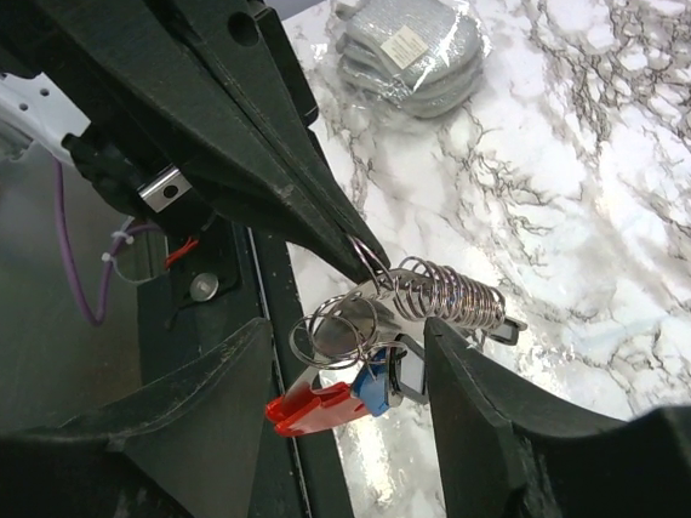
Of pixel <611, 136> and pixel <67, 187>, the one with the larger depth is pixel <67, 187>.
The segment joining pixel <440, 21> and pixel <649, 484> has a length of 470 millimeters.
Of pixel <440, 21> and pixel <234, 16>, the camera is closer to pixel <234, 16>.
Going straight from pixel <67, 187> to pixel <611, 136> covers 611 millimeters.
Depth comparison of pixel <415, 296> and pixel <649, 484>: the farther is pixel <415, 296>.
